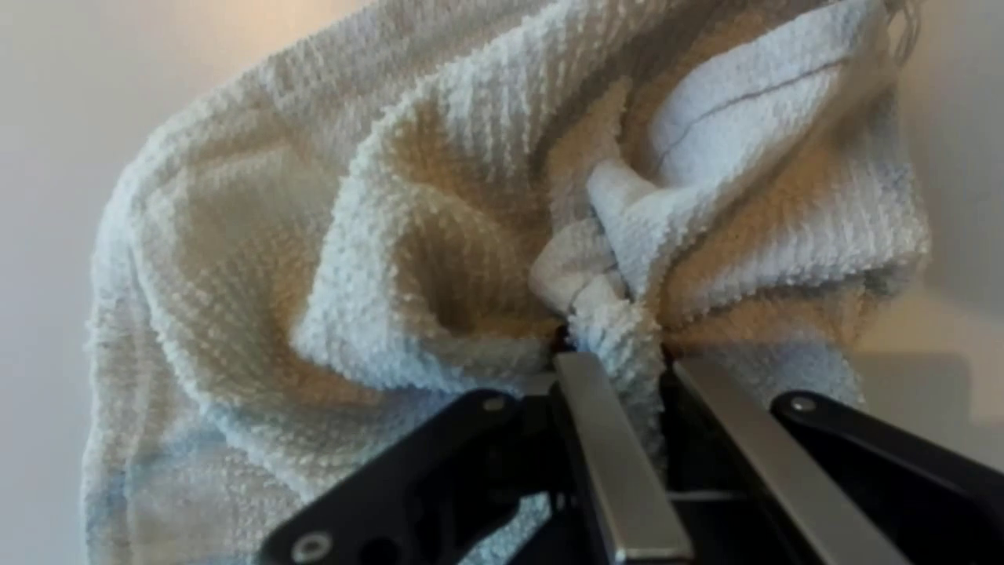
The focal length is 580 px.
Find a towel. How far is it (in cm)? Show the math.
Location: (489, 171)
Edges: (91, 336), (899, 138)
Size in the image = √((899 − 91)² + (336 − 138)²) = 832 px
Real size ≈ 21.2 cm
Depth = focal length × real size ÷ size in the image = 580 × 21.2 ÷ 832 = 14.8 cm
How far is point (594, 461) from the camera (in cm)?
8.7
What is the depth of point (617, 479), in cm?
8.3
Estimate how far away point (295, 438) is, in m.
0.147
